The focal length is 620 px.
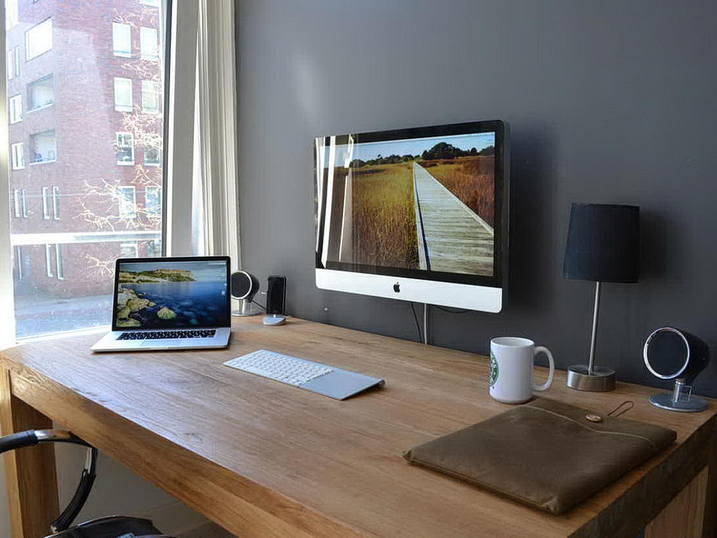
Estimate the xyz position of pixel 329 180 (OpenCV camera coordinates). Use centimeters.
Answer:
(-9, -29, 201)

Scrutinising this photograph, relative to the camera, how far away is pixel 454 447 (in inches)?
41.2

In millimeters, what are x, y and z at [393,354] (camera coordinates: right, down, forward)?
(100, 245, 1767)

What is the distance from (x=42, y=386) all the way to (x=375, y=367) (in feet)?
2.92

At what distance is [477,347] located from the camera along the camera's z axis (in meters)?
1.80

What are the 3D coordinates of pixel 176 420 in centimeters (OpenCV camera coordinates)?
(-37, 31, 127)

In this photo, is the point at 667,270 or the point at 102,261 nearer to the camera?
the point at 667,270

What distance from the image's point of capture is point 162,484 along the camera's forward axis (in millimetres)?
1241

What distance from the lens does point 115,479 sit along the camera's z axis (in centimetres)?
222

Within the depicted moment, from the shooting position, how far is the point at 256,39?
248cm

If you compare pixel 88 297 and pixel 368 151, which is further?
pixel 88 297

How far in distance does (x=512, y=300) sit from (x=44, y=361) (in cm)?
133

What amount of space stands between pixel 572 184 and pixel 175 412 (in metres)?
1.09

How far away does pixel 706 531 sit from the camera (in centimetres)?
128

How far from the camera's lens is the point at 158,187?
2.50 meters

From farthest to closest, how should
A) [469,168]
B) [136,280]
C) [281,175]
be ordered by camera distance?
1. [281,175]
2. [136,280]
3. [469,168]

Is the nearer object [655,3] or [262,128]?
[655,3]

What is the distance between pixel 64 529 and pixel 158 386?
42 centimetres

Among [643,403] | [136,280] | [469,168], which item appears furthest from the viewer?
[136,280]

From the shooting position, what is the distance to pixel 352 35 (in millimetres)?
2084

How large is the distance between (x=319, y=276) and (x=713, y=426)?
4.03ft

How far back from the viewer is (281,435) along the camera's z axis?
46.6 inches

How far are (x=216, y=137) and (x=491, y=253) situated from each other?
1452 mm
